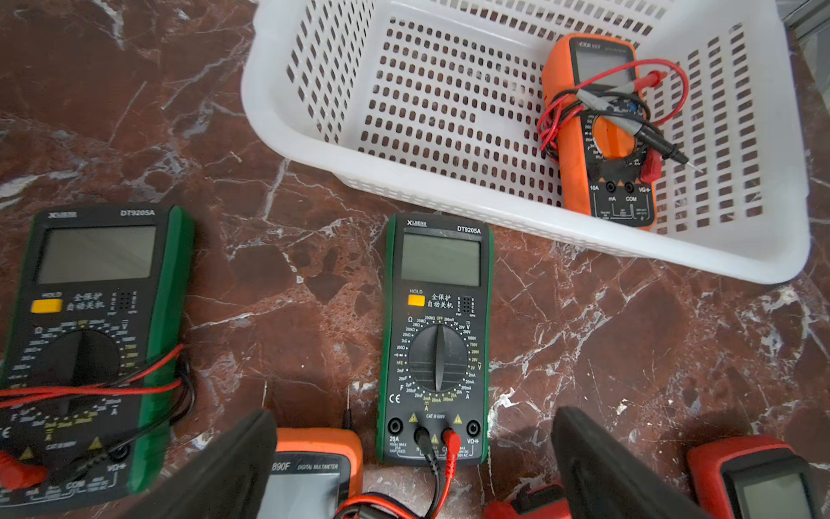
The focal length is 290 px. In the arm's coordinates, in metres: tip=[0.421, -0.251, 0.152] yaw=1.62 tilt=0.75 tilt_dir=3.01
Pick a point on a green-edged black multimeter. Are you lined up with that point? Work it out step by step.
Green-edged black multimeter: pixel (438, 337)
Going straight down, the gripper lands at: (386, 379)
Gap right in the picture ≈ 0.036 m
Gap up in the picture ≈ 0.026 m
Picture right, in the arm's axes = (cos(yaw), sin(yaw)) = (cos(1.62), sin(1.62)) = (-0.049, 0.999)
Picture up, in the arm's axes = (-sin(yaw), cos(yaw)) = (-0.999, -0.049)
Move = gap right · picture right + gap up · picture up = 0.036 · (-0.049, 0.999) + 0.026 · (-0.999, -0.049) = (-0.028, 0.035) m
Goal = tip + move = (0.421, -0.251) + (-0.028, 0.035) = (0.393, -0.216) m
Length of the move = √((-0.028)² + 0.035²) = 0.045 m
Lined up (within 0.02 m)? 0.045 ≥ 0.02, so no
